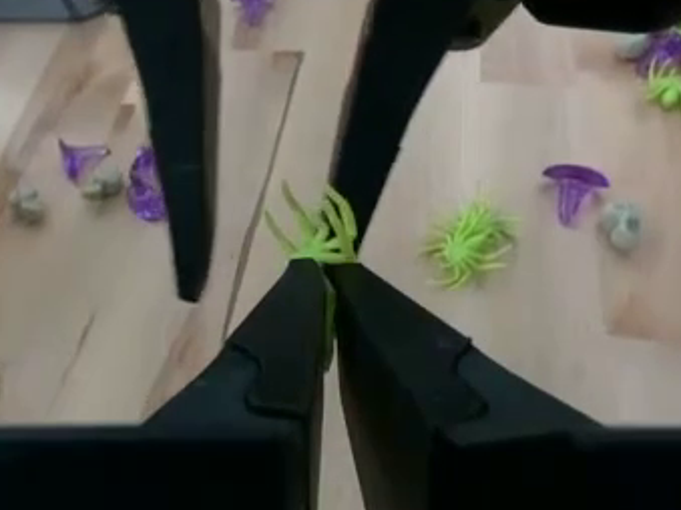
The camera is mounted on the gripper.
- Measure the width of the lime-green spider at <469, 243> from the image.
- 1.0 in.
